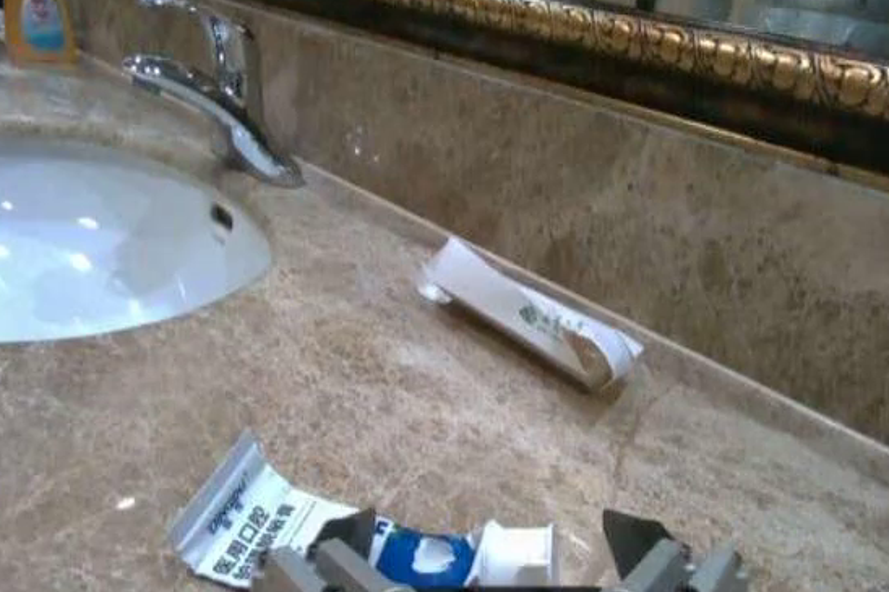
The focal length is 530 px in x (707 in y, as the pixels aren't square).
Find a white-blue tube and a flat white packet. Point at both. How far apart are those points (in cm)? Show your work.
White-blue tube: pixel (273, 519), depth ≈ 23.2 cm
Flat white packet: pixel (531, 326), depth ≈ 35.9 cm
Gap in the image plane ≈ 14.6 cm
Depth gap = 35.9 - 23.2 = 12.7 cm
Total distance = sqrt(gap in the image plane^2 + depth gap^2) = sqrt(14.6^2 + 12.7^2) = 19.4 cm
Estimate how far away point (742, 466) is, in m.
0.324
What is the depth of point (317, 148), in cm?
64.4
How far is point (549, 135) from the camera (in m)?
0.466
